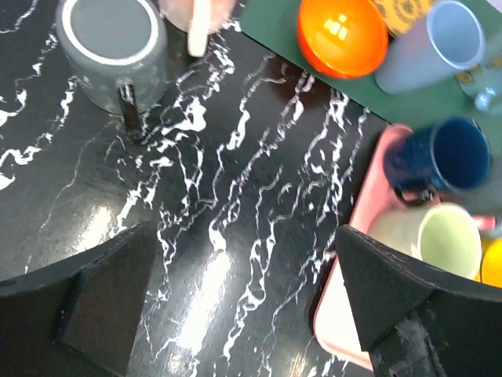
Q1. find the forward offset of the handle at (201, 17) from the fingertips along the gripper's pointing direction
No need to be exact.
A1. 9 in.

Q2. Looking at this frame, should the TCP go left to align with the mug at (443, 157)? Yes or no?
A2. No.

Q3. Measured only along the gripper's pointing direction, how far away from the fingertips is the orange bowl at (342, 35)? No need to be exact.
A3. 12 in.

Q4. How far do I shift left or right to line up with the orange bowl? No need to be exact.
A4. 4 in to the right.

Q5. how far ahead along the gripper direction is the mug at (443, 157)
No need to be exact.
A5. 8 in.

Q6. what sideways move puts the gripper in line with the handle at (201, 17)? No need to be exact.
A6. 2 in to the left.

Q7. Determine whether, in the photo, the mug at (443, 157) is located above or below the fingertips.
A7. Above.

